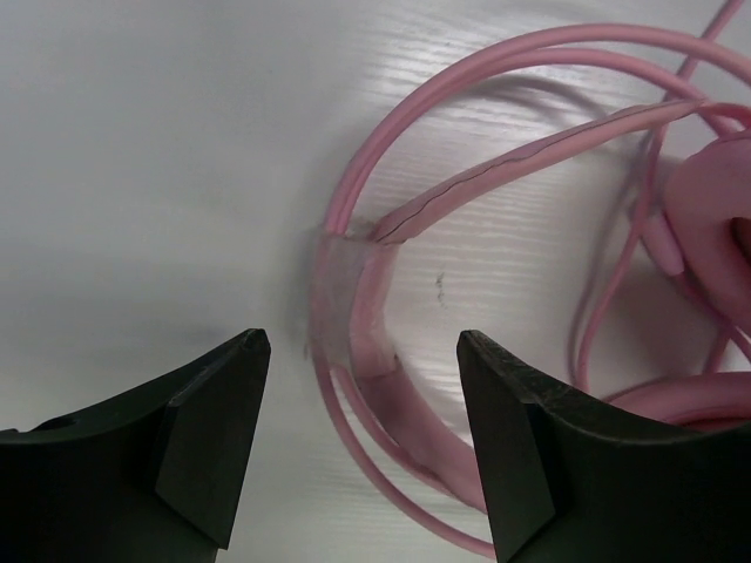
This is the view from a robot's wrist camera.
Direction to move the gripper sideways, toward the round ear cup at (708,190): right.
Best lateral move for the gripper to clear the pink headphones at (692,239): left.
